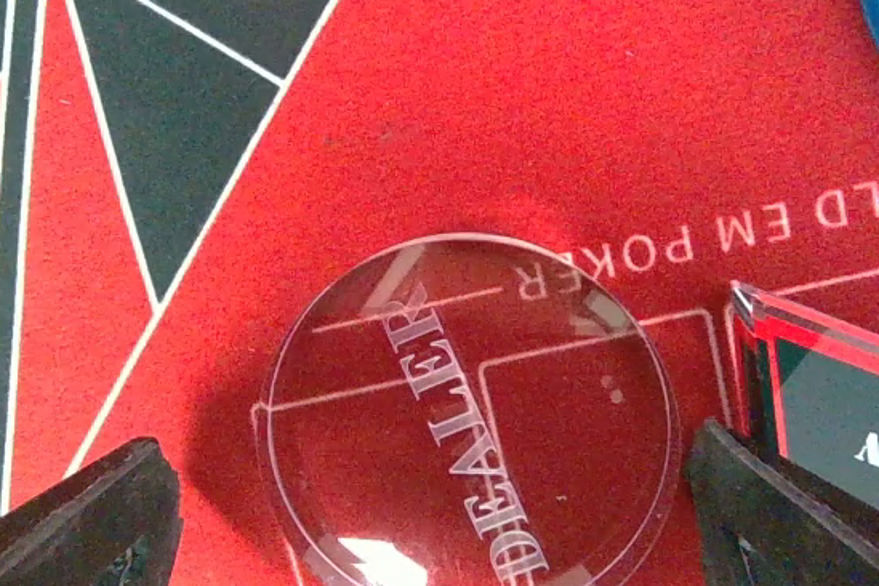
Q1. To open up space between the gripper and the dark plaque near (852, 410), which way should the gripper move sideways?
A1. left

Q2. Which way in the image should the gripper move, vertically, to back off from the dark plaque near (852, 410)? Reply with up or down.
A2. down

